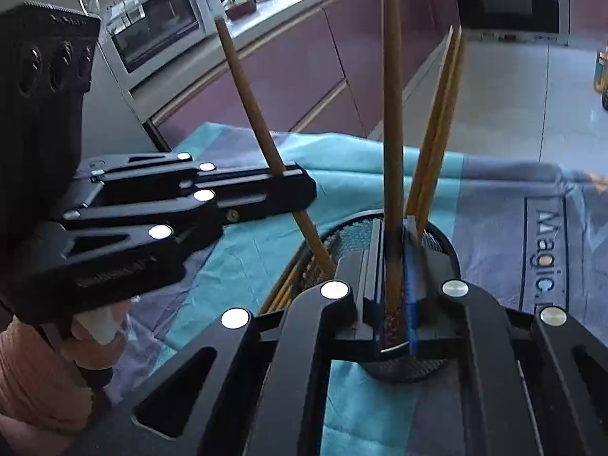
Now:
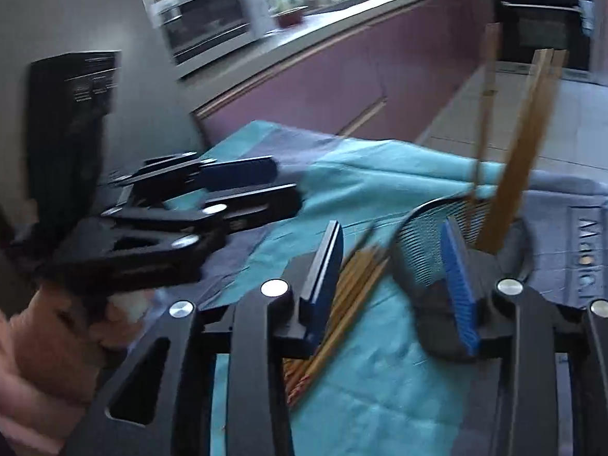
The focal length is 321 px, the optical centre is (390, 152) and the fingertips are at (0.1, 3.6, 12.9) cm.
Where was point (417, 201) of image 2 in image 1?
[359, 202]
